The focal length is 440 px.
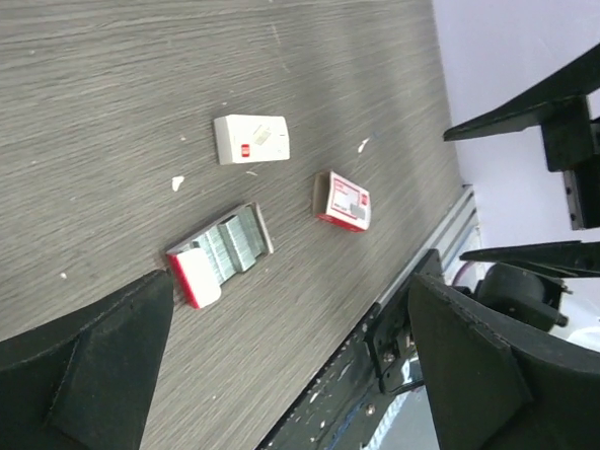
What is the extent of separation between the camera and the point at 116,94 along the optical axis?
0.229 m

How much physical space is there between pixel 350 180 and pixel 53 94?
0.269 m

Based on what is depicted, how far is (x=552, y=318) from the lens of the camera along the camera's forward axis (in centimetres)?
38.4

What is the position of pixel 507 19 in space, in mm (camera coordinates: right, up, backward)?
(284, 281, -599)

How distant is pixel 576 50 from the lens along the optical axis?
1.882 feet

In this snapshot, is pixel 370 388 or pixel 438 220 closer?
pixel 370 388

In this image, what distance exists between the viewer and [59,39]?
20.6 cm

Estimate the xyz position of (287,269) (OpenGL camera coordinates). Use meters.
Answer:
(-0.010, -0.034, -0.338)

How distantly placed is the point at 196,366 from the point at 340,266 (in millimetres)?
174

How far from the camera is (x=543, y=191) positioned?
2.208ft

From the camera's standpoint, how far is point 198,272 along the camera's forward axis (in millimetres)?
246

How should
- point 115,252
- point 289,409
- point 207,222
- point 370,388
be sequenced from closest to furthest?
point 115,252 < point 207,222 < point 289,409 < point 370,388

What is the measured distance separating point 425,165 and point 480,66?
199 mm

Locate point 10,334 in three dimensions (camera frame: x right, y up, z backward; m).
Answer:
(-0.125, -0.047, -0.185)

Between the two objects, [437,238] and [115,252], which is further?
[437,238]

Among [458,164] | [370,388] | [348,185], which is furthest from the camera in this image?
[458,164]

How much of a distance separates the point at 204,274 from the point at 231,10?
18.2cm

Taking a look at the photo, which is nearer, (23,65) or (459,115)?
(23,65)

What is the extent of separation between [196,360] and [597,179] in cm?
29.2

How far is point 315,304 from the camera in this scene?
366mm

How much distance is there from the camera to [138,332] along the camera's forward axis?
0.115 metres

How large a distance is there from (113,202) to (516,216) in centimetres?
66.4

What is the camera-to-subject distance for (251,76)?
1.025ft
